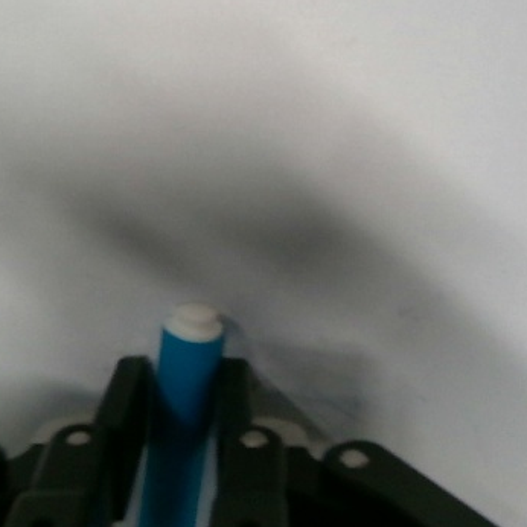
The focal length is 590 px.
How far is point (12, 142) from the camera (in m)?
0.156
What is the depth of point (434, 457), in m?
0.160
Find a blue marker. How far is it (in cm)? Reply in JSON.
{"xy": [192, 341], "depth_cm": 14.3}
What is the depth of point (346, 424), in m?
0.160
